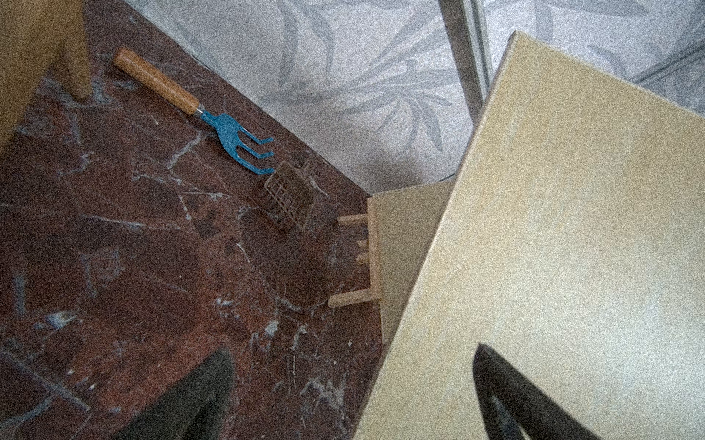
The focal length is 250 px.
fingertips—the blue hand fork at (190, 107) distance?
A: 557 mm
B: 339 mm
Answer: B: 339 mm
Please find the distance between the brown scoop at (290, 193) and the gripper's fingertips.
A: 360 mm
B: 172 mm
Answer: A: 360 mm
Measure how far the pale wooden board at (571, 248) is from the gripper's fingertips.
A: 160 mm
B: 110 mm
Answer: A: 160 mm
